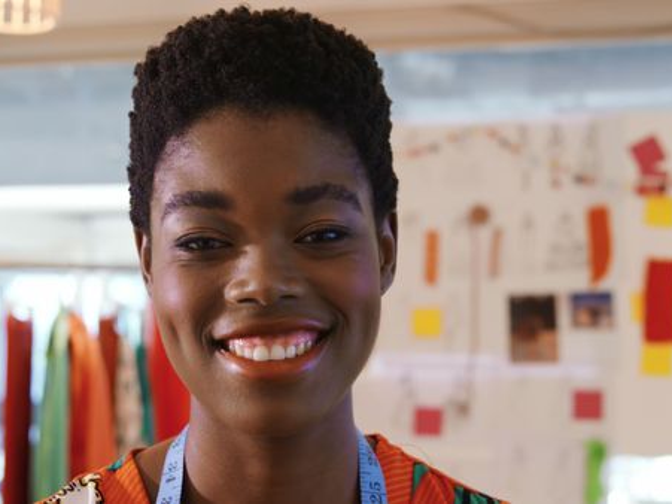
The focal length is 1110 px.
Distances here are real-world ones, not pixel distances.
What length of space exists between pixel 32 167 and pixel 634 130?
1964 mm

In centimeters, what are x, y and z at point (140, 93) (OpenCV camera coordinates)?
(-19, -15, 105)

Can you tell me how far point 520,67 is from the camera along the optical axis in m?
3.34

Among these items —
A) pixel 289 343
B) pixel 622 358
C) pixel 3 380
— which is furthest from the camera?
pixel 622 358

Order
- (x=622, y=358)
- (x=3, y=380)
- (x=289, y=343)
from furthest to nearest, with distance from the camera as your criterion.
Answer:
(x=622, y=358)
(x=3, y=380)
(x=289, y=343)

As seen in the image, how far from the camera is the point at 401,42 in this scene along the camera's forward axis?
3.31 meters

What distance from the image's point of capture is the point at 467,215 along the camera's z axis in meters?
3.25

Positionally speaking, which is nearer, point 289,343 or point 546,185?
point 289,343

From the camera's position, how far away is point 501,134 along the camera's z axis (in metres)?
3.27

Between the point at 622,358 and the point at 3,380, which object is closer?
the point at 3,380

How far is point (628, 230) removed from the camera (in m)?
3.15

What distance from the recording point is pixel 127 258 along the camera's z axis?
11.8ft

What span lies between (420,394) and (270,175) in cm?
238

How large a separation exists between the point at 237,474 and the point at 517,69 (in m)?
2.54

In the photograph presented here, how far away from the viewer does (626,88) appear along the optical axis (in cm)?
325

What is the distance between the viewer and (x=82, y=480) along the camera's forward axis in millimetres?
1060

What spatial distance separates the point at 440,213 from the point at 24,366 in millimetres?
1298

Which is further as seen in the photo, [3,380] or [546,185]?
[546,185]

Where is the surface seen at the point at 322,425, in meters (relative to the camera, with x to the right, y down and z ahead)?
(-0.01, 0.16, 1.01)

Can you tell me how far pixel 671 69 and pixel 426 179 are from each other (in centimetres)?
77

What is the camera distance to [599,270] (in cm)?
317

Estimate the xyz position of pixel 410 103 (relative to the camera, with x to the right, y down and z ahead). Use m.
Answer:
(0.23, -0.45, 3.39)

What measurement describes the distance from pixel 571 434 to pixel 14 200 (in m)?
1.98
